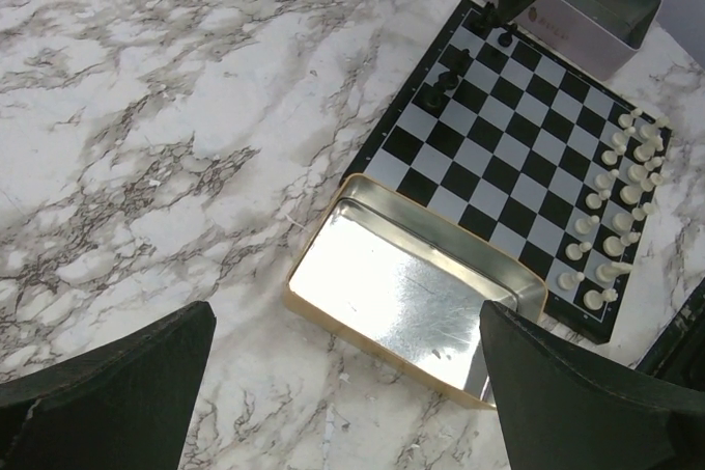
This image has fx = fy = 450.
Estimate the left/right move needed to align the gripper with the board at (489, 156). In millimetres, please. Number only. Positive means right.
+129
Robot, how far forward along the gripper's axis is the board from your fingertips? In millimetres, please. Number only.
273
